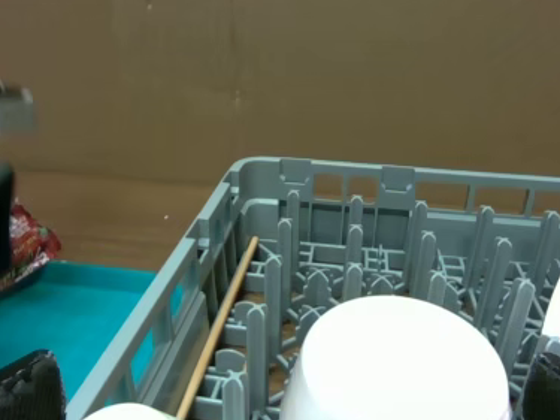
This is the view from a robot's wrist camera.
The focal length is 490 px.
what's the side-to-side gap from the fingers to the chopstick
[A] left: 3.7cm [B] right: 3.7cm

[A]

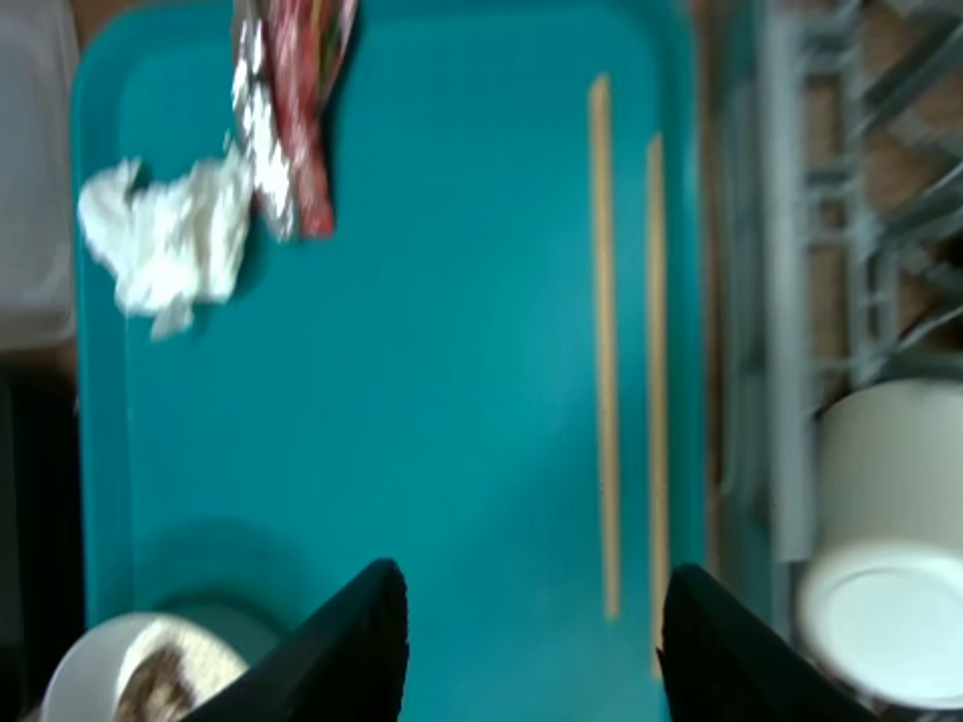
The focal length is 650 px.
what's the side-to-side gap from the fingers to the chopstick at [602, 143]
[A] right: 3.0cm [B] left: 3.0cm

[A]

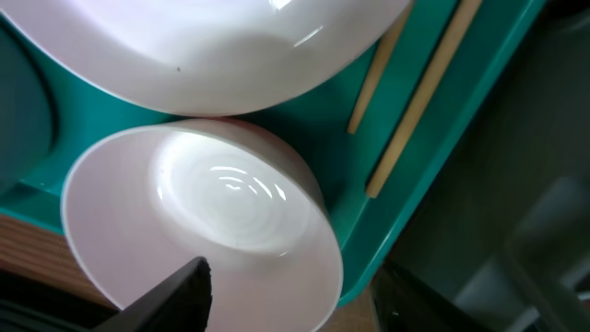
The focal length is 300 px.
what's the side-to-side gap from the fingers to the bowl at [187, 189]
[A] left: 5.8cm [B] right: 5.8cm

[A]

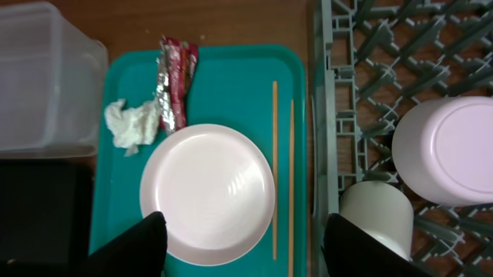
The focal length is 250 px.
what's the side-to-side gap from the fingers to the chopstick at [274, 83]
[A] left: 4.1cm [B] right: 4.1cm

[B]

